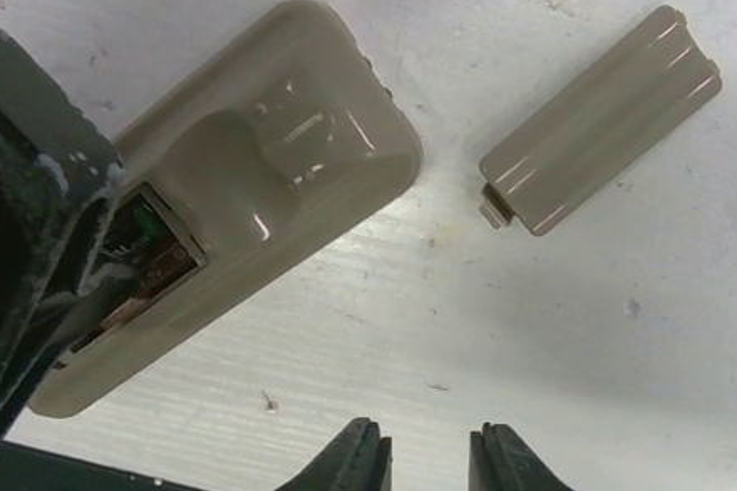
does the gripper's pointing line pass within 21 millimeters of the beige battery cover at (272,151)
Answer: no
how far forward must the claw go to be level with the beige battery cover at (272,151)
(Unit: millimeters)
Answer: roughly 55 millimeters
